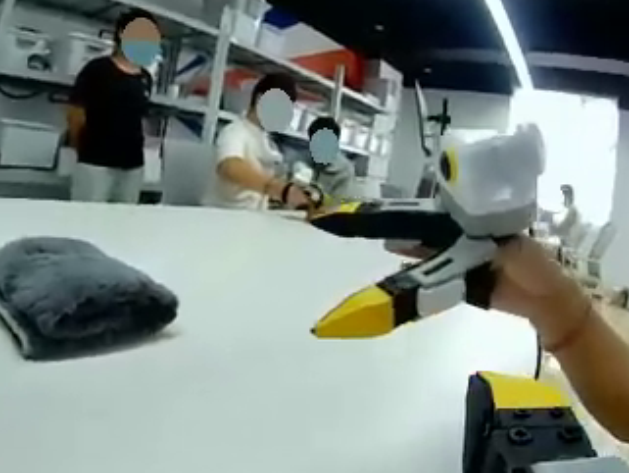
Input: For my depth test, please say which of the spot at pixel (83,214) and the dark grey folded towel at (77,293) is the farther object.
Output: That would be the spot at pixel (83,214).
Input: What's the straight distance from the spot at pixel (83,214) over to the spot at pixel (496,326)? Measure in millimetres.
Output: The distance is about 940 millimetres.
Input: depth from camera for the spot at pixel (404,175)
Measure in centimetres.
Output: It's roughly 635.8 centimetres from the lens.
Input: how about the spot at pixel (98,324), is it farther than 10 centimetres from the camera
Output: Yep.
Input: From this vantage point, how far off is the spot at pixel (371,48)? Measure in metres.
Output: About 5.232 metres.
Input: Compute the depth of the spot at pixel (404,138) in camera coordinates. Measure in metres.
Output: Estimated at 6.415 metres.
